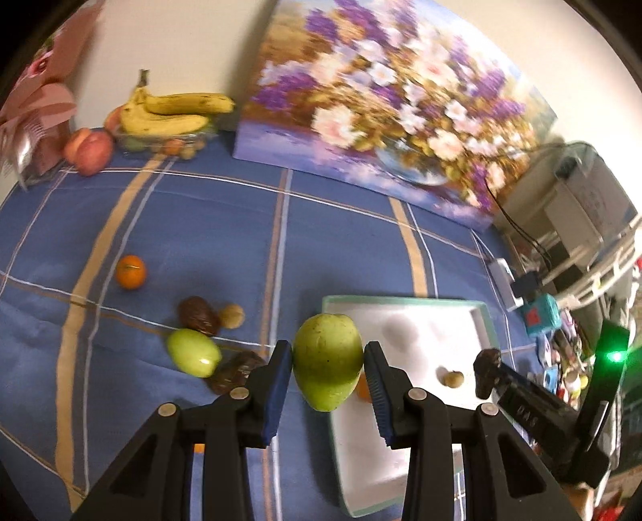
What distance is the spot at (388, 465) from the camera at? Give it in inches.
8.1 in
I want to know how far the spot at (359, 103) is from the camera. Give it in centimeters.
30.4 cm
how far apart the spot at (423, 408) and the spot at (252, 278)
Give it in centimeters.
23.1 cm
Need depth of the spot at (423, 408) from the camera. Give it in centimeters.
6.5 cm
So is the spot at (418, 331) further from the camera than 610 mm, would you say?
nope
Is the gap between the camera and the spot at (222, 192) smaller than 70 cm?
yep
